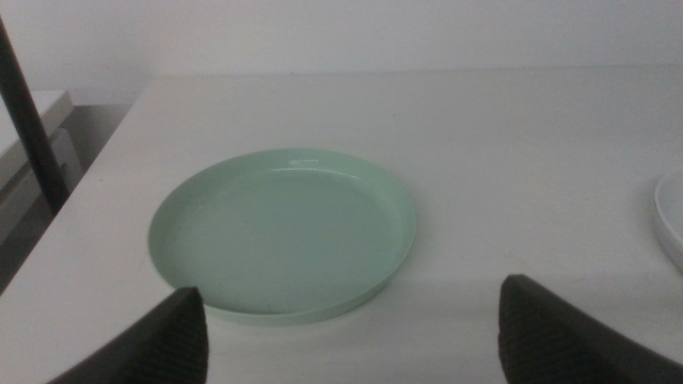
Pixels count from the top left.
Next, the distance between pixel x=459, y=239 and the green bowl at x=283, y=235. Best guess: 12.4 cm.
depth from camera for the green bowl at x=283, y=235 Its depth is about 34.2 cm.
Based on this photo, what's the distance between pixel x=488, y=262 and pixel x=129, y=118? About 39.7 cm.
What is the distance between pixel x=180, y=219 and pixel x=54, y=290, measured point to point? Roughly 9.0 cm in a straight line.
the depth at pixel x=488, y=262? Roughly 31.6 cm from the viewpoint.
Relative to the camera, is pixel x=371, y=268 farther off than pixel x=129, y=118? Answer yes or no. No
